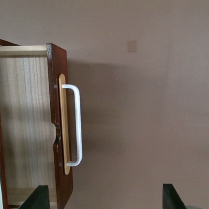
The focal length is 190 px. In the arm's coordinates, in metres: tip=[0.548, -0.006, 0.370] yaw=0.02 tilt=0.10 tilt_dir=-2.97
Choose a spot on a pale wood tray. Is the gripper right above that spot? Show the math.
Pale wood tray: at (23, 123)
Going straight down, the gripper lands at: (127, 110)
Error right in the picture: about -0.210 m
Error up in the picture: about -0.004 m
Picture right, in the arm's axes = (cos(yaw), sin(yaw)) = (cos(0.02), sin(0.02)) = (1.000, 0.020)
Picture up, in the arm's axes = (-sin(yaw), cos(yaw)) = (-0.020, 1.000)
Move = error right * picture right + error up * picture up = -0.210 * (1.000, 0.020) + (-0.004) * (-0.020, 1.000) = (-0.210, -0.008) m
Target = tip + move = (0.548, -0.006) + (-0.210, -0.008) = (0.338, -0.014) m
Length of the move = sqrt((-0.210)^2 + (-0.008)^2) = 0.210 m
Lined up (within 0.02 m)? 0.210 >= 0.02, so no
